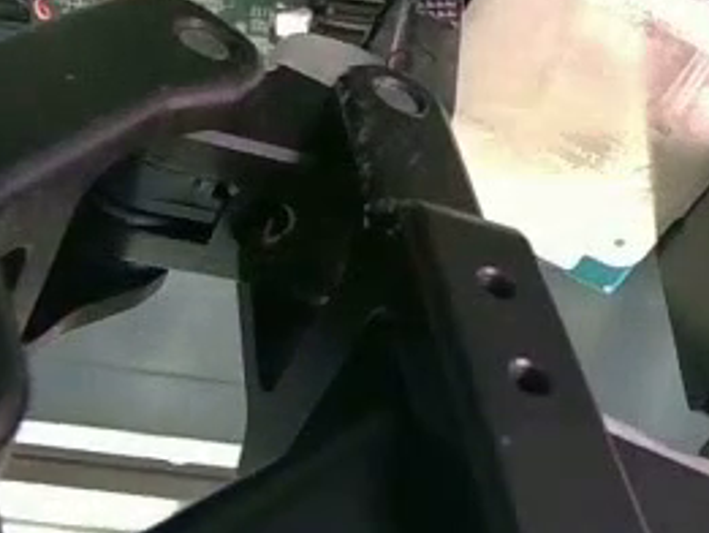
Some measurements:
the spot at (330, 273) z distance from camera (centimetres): 11.0
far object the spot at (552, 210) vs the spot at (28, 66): spot at (552, 210)
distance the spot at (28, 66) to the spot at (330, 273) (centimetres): 3.5
